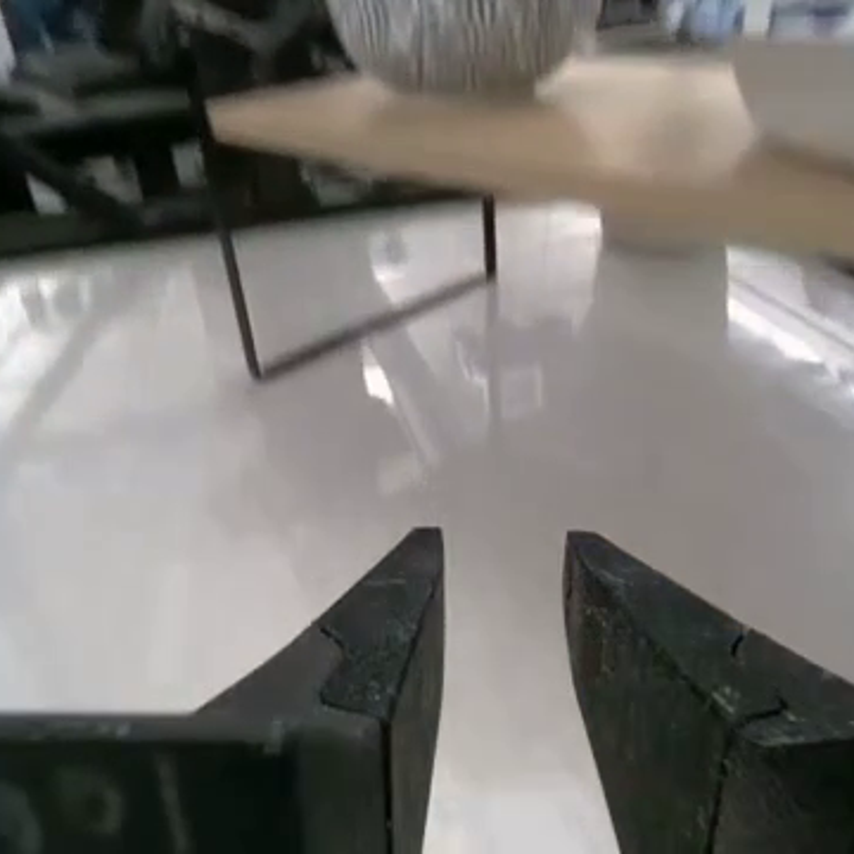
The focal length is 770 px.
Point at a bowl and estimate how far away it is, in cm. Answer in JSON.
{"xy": [480, 48], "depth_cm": 31.2}
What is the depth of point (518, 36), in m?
0.310
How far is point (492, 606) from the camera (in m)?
0.288
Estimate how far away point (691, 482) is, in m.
0.344
